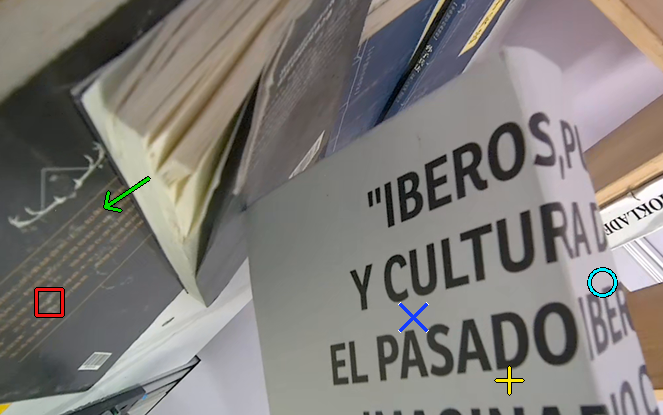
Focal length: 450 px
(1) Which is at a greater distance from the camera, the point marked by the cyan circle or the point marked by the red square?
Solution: The point marked by the red square.
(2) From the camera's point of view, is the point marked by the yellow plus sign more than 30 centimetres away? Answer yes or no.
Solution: No.
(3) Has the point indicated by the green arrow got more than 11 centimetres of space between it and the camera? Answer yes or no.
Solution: Yes.
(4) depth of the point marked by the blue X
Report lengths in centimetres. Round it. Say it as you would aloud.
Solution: Fourteen centimetres.
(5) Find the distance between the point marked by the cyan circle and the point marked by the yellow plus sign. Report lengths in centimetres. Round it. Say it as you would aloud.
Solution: Four centimetres.
